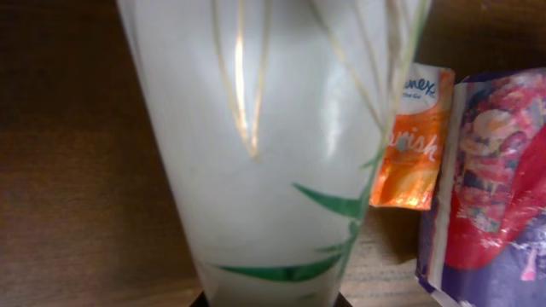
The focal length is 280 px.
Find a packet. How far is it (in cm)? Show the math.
Pixel: (403, 190)
Endpoints: (399, 206), (432, 66)
Size in the image = sqrt((432 - 399)^2 + (206 - 66)^2) = 144 px
Actual size ≈ 7.1 cm
Distance from the camera = focal length * actual size / size in the image = 280 * 7.1 / 144 = 13.8 cm
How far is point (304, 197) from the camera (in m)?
0.089
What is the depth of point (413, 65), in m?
0.134
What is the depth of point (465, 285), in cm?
13.5
